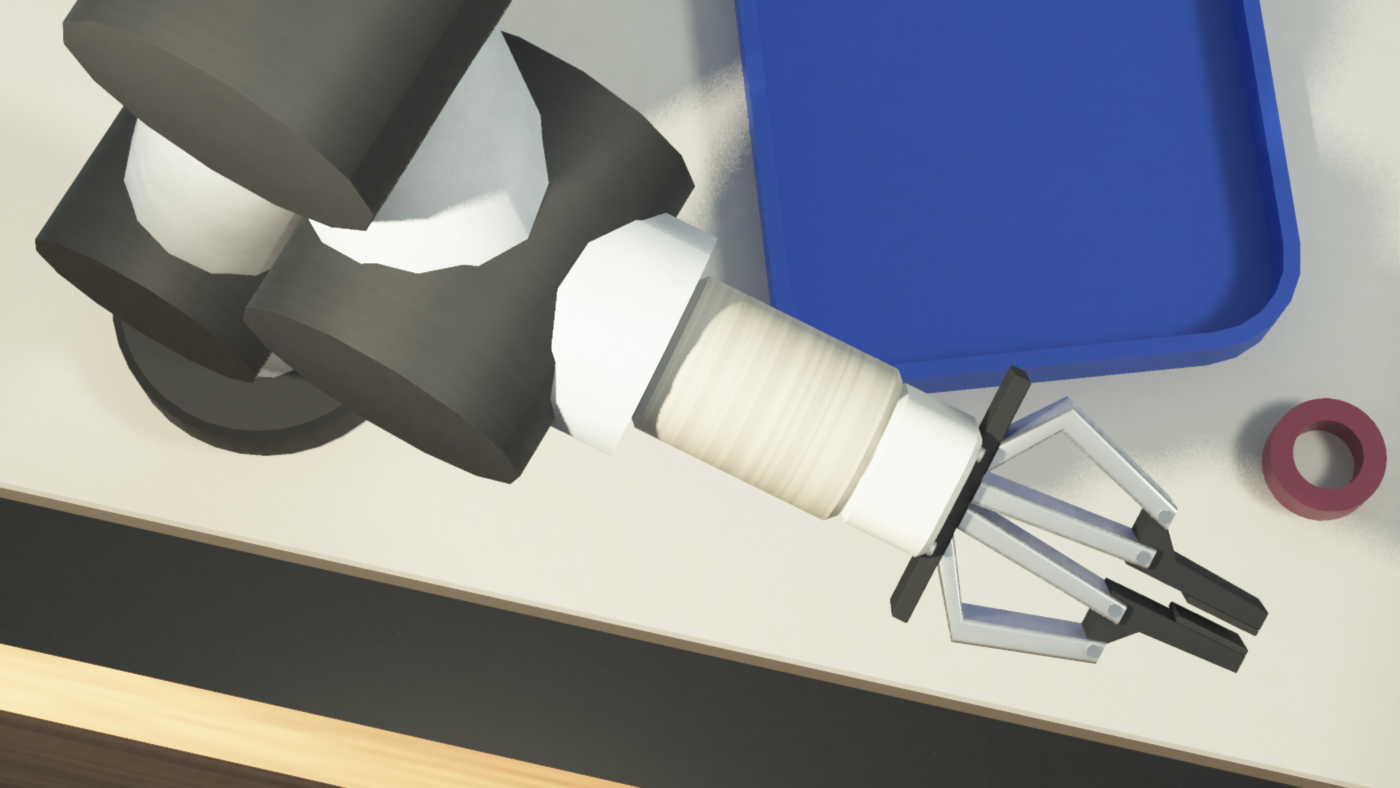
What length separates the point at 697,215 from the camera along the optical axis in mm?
1365

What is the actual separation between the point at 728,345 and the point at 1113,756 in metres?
1.091

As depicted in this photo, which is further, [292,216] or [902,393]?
[292,216]

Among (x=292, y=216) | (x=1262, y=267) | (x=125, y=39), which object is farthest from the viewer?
(x=1262, y=267)

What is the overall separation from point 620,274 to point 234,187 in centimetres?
14.7

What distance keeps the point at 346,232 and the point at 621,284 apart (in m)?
0.089

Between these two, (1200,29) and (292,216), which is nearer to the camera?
(292,216)

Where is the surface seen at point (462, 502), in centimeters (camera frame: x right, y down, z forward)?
(-10.8, 4.9, 132.9)

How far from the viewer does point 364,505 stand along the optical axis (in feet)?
4.355

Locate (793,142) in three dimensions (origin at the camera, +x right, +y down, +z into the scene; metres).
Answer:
(0.044, -0.118, 1.372)

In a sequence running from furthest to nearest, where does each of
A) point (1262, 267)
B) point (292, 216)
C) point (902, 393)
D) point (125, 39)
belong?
point (1262, 267) > point (292, 216) > point (902, 393) > point (125, 39)

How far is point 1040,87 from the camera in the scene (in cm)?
138.1

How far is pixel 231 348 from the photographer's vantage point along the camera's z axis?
114.4 cm

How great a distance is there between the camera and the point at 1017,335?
1.350 meters

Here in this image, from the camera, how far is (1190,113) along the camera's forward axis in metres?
1.379

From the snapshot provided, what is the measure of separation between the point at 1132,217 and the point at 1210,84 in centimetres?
7.7

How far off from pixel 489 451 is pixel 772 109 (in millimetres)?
489

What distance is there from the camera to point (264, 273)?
1.148 metres

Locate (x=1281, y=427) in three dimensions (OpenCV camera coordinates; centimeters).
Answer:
(26.3, 1.5, 132.4)

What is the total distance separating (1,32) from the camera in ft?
4.538

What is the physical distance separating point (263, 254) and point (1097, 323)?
16.97 inches

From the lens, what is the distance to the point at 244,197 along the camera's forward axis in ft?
3.228

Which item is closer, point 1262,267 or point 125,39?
point 125,39
